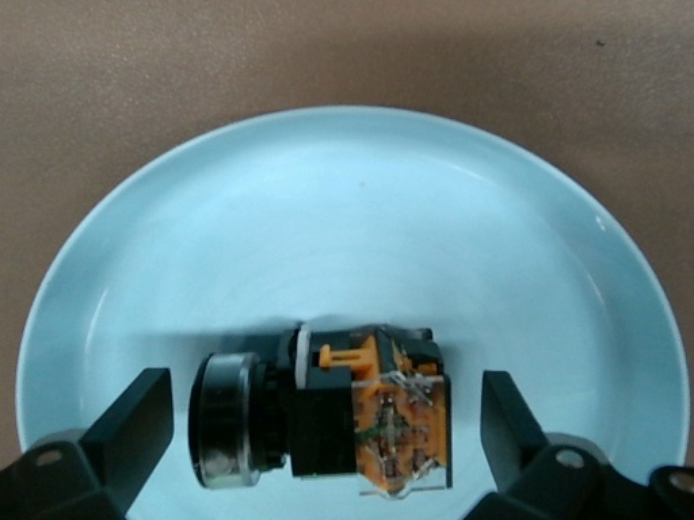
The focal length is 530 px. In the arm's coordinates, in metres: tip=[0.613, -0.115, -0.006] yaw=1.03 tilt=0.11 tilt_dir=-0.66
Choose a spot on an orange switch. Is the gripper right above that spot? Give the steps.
Orange switch: at (327, 405)
Where the gripper would land: (326, 399)
Gap right in the image ≈ 0.003 m
Gap up in the image ≈ 0.017 m
Image right, in the arm's axes = (cos(yaw), sin(yaw)) = (cos(1.03), sin(1.03)) = (0.515, 0.857)
Image up, in the arm's axes = (-sin(yaw), cos(yaw)) = (-0.857, 0.515)
Move = gap right × image right + gap up × image up = 0.003 × (0.515, 0.857) + 0.017 × (-0.857, 0.515) = (-0.013, 0.011) m
Target = tip + move = (0.613, -0.115) + (-0.013, 0.011) = (0.600, -0.104) m
Distance to move = √((-0.013)² + 0.011²) = 0.017 m
Lined up (within 0.02 m)? 0.017 < 0.02, so yes
